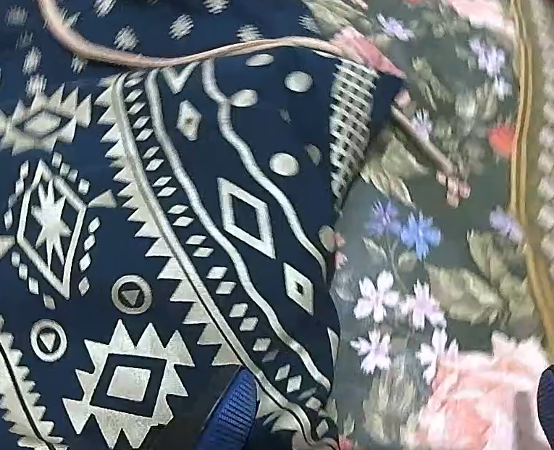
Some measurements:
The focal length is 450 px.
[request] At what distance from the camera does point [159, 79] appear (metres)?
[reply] 0.152
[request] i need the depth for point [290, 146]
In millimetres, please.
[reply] 145
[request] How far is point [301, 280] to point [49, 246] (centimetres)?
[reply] 7.9
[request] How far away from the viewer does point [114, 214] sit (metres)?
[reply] 0.131
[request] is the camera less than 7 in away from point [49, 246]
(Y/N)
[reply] Y
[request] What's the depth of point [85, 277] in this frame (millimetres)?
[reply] 121
